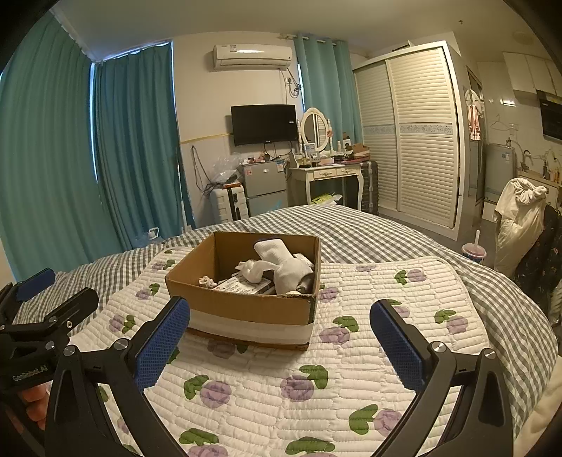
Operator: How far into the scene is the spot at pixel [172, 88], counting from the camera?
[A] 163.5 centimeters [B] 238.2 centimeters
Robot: [A]
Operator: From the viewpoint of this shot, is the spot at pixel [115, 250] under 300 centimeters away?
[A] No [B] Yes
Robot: [B]
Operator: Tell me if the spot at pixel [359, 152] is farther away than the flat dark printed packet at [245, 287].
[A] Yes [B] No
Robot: [A]
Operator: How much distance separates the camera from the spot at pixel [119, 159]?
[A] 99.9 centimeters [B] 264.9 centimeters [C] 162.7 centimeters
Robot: [C]
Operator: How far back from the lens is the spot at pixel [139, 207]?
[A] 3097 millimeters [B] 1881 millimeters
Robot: [B]
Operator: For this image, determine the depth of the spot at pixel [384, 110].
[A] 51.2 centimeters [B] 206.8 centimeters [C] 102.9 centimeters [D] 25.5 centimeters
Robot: [B]
